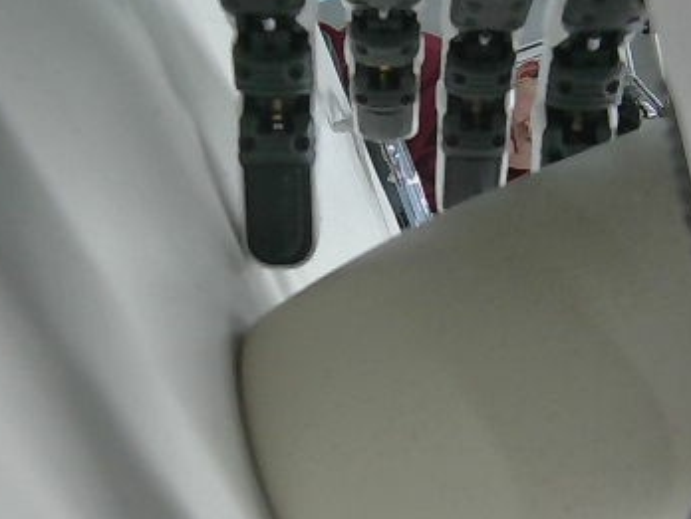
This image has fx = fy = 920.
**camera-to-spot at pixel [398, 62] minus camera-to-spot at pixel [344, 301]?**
56 millimeters

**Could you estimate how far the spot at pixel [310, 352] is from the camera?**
166 millimeters

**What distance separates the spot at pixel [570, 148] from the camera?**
205 millimeters

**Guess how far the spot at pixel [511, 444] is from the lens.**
147 millimeters

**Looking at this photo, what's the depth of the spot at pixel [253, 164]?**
198 millimeters

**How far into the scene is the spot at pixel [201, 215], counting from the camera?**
192 millimeters

